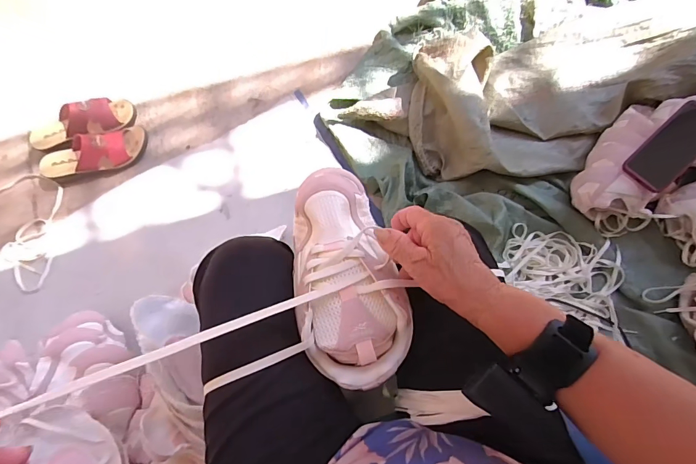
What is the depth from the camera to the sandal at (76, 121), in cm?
86.5
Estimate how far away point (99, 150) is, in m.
0.802
